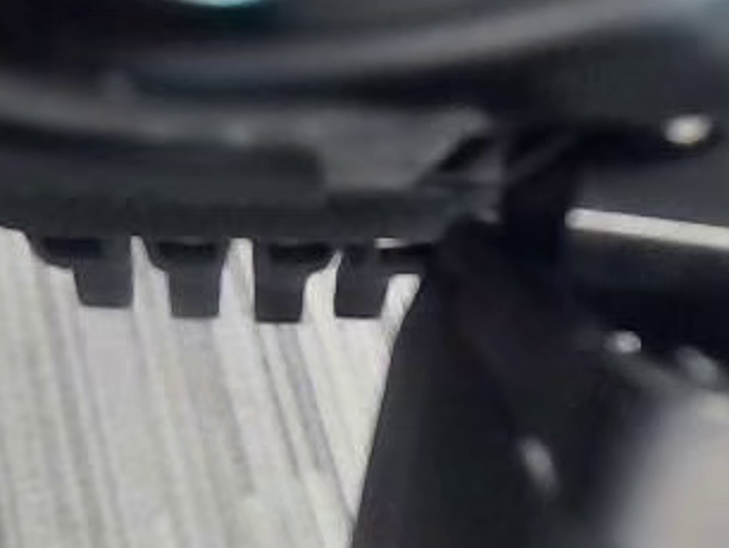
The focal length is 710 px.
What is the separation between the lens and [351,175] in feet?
0.20

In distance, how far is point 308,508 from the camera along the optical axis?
62.2 cm

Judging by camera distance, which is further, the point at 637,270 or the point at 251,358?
the point at 251,358

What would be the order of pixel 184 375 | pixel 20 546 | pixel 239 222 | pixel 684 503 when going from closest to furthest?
pixel 684 503, pixel 239 222, pixel 20 546, pixel 184 375

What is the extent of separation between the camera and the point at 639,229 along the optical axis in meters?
0.06

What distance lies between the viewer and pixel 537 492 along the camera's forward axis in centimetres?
4.8

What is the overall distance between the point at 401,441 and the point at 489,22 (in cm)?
3.4

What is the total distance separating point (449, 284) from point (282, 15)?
1.06 inches

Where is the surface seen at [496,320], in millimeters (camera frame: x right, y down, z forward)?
(10, 4, 56)

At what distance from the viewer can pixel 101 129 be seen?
54 mm

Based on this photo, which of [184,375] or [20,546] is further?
[184,375]

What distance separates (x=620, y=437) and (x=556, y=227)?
0.02m

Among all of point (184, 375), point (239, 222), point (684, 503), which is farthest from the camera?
point (184, 375)

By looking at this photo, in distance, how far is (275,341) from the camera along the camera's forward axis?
641mm

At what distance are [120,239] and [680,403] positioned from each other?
0.07 m

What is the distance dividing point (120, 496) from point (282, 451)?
148 mm

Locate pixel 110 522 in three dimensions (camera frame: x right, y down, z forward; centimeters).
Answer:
(-19.8, 19.6, 52.7)

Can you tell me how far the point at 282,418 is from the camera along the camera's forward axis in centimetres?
62.8

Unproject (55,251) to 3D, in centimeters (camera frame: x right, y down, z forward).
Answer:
(-4.3, -0.3, 9.5)

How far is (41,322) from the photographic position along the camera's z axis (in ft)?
1.75

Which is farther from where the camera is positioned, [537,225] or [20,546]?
[20,546]

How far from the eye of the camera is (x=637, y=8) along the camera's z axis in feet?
0.17
